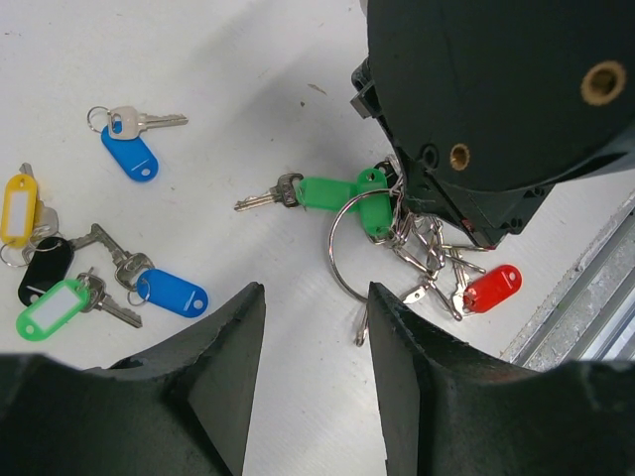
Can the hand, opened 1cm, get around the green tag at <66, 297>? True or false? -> false
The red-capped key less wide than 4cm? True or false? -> true
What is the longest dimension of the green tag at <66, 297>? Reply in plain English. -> The physical length of the green tag at <66, 297> comes to roughly 4.9cm.
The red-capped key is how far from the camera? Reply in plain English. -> The range from the camera to the red-capped key is 28.1cm.
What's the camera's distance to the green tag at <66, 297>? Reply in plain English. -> By my estimate, the green tag at <66, 297> is 25.0cm from the camera.
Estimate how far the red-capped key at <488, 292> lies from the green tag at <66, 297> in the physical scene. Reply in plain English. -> The direct distance between the green tag at <66, 297> and the red-capped key at <488, 292> works out to 28.8cm.
